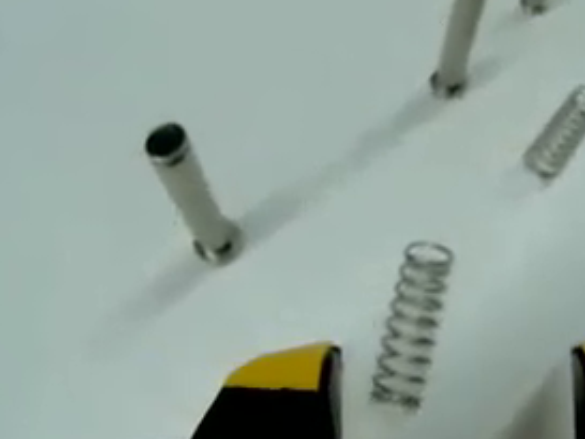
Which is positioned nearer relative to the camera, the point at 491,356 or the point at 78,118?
the point at 491,356

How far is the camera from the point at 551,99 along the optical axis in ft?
0.584

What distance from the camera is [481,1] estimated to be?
0.457ft

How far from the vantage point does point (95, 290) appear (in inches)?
6.13

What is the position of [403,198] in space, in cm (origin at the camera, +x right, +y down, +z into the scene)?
(4.0, -0.8, 16.2)

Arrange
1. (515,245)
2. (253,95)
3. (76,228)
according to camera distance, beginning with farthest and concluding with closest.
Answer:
(253,95) → (76,228) → (515,245)

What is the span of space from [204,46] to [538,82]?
164 millimetres

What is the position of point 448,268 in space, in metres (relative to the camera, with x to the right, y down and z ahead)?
(0.052, 0.018, 0.147)

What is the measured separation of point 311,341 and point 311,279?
0.021 metres

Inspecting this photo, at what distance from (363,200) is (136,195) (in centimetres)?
8.8

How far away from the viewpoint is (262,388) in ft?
0.317

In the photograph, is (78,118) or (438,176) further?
(78,118)

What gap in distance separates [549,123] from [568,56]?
0.063 meters

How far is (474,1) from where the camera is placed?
13.9cm

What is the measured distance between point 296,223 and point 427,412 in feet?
0.251

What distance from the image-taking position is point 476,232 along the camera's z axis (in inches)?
6.01

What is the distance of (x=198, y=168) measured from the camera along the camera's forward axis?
11.8 centimetres

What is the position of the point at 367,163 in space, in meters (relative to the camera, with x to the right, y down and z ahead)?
(0.028, -0.021, 0.171)

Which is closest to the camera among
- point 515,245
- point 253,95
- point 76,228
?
point 515,245

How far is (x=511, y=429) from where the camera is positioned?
12.0cm

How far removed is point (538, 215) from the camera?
0.152m

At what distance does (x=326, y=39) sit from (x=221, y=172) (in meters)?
0.085
